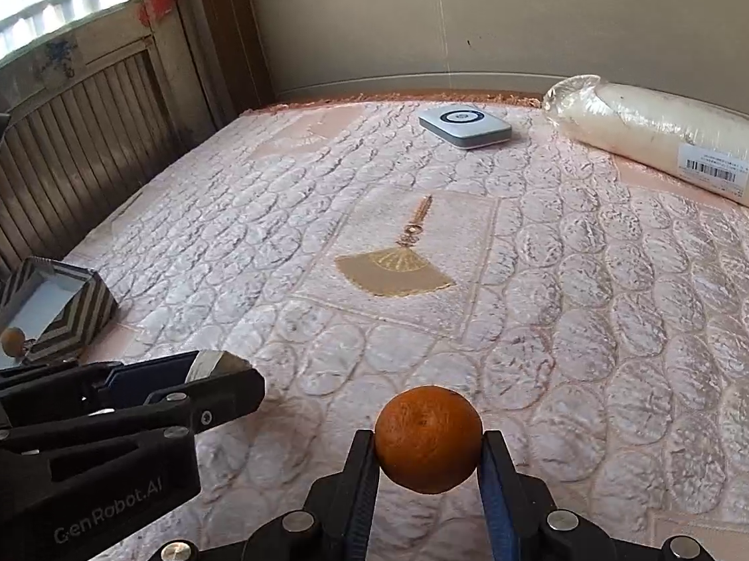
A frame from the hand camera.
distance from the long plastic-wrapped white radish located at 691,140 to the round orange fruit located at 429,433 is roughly 296 mm
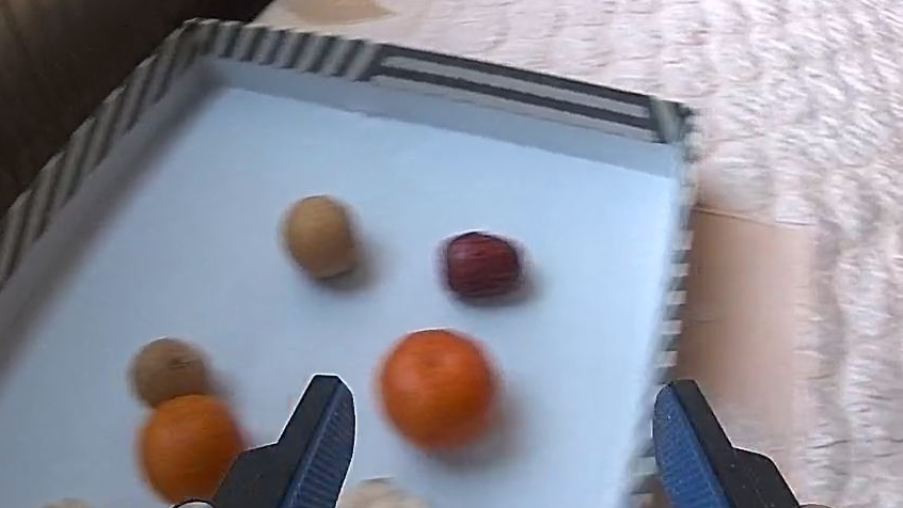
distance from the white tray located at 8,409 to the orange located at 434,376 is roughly 156 mm
